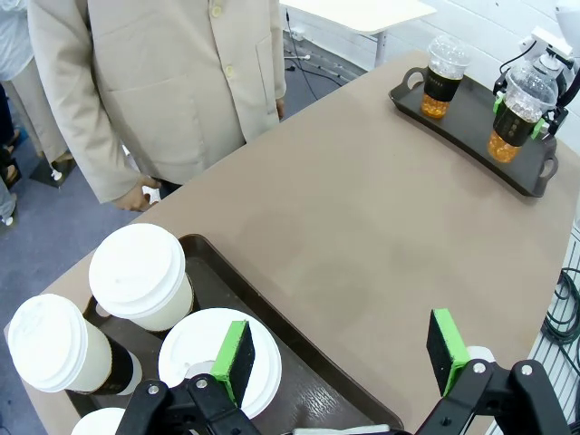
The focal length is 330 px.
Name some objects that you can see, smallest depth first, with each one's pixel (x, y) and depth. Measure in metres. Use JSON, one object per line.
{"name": "white paper cup", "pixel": [52, 346], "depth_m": 0.213}
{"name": "white paper cup", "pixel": [137, 274], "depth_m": 0.308}
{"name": "dark brown tray", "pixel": [314, 391], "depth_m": 0.356}
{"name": "dark brown tray", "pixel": [468, 121], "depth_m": 0.637}

